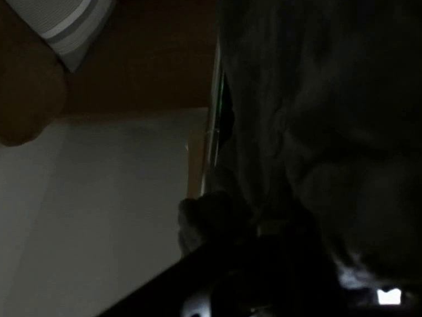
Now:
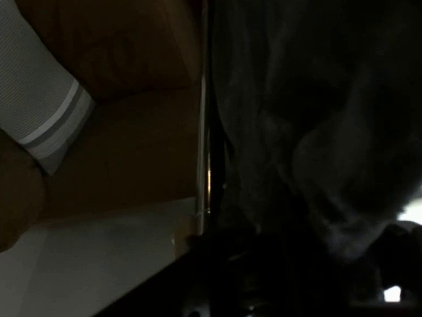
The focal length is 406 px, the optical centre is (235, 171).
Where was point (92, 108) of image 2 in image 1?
[113, 6]
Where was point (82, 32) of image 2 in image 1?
out of view
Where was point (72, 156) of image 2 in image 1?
[93, 54]
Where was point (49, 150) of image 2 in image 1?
[70, 47]
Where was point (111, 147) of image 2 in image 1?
[132, 49]
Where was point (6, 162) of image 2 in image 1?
[30, 56]
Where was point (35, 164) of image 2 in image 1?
[57, 59]
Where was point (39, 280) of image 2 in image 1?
[61, 170]
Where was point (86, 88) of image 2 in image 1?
out of view
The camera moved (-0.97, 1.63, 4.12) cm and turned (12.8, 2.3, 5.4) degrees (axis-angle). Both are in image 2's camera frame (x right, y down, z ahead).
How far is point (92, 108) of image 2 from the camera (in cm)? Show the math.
In image 1: (113, 6)
Lens distortion: small
Without the rotation = (113, 6) rotated by (-12.8, -2.3, -5.4) degrees = (93, 115)
Shift in y = 115 − 108 = 7 px, too small to triangulate
Estimated depth ≈ 144.1 cm
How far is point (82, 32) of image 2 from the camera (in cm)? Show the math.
In image 1: out of view, so can't triangulate
Estimated depth ≈ 123.6 cm
